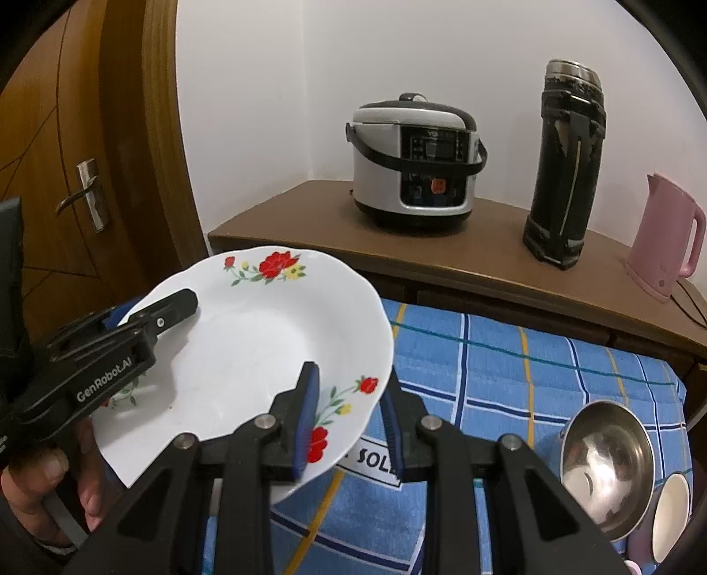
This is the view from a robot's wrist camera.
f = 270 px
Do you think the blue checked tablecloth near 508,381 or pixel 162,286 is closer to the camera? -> pixel 162,286
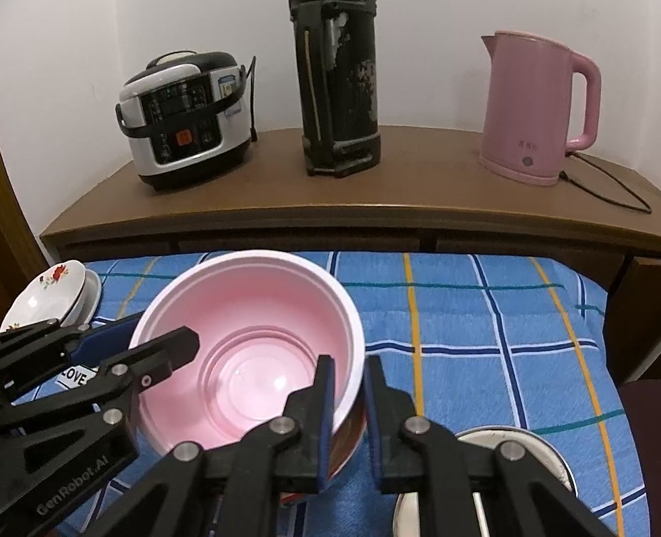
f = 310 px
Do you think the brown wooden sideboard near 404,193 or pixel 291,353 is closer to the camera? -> pixel 291,353
